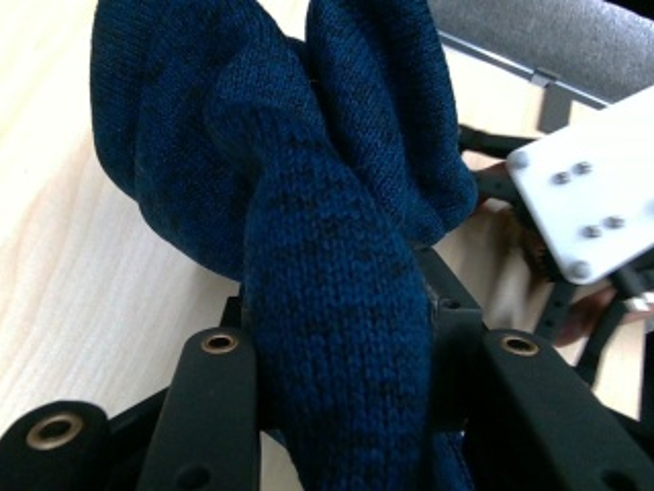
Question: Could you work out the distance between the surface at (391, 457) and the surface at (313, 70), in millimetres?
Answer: Straight line: 80 mm.

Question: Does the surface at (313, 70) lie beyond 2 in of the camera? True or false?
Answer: true

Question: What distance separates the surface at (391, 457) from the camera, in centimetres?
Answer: It's 7 cm away.

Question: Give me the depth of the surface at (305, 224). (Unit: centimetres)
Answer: The surface at (305, 224) sits about 8 cm away.

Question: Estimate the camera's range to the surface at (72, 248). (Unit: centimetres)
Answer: Depth: 24 cm.

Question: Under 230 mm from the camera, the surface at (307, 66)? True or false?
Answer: true

